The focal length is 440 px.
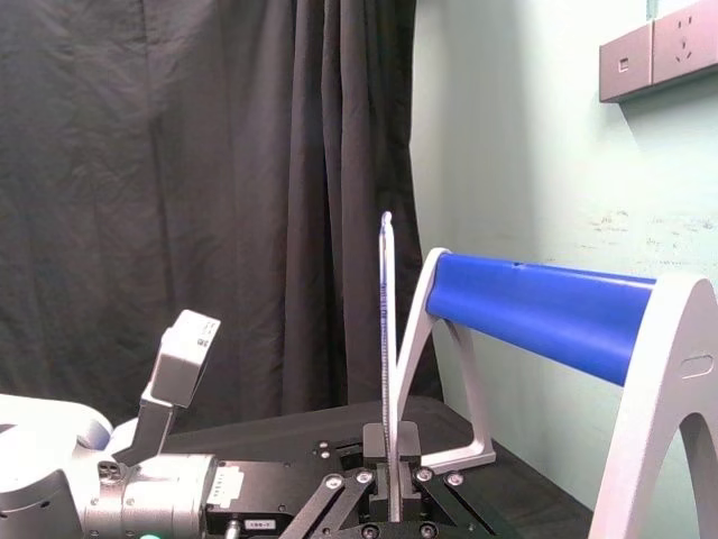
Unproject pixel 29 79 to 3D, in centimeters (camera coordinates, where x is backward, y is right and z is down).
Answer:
(-108.9, -82.9, -49.1)

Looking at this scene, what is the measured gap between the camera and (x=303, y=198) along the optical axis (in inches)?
39.83

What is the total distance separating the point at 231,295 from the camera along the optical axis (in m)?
1.17

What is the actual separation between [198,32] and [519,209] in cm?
90.1

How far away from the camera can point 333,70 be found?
940mm

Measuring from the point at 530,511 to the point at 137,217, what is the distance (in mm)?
1106

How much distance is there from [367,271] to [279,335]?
1.140ft

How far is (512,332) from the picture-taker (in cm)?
37.0

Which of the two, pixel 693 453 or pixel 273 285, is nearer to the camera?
pixel 693 453

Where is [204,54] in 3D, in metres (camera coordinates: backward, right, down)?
(-1.109, -0.402, -0.562)

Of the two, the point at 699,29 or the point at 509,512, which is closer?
the point at 509,512

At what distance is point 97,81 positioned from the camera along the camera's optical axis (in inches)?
43.32

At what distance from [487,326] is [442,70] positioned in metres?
0.95

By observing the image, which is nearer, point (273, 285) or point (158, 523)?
point (158, 523)

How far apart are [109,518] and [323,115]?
2.820 ft

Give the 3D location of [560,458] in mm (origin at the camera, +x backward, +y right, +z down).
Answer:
(-878, 394, 364)

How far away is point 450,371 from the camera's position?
1208mm

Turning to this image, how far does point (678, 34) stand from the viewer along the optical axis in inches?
22.16

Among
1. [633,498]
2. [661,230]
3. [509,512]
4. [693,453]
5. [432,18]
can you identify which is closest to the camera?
[633,498]

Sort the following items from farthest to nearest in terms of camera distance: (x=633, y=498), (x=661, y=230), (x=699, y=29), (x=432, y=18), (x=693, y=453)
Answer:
(x=432, y=18)
(x=661, y=230)
(x=699, y=29)
(x=693, y=453)
(x=633, y=498)

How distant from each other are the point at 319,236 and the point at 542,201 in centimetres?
48.5

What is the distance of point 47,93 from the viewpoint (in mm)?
1095

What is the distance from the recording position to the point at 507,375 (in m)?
1.01
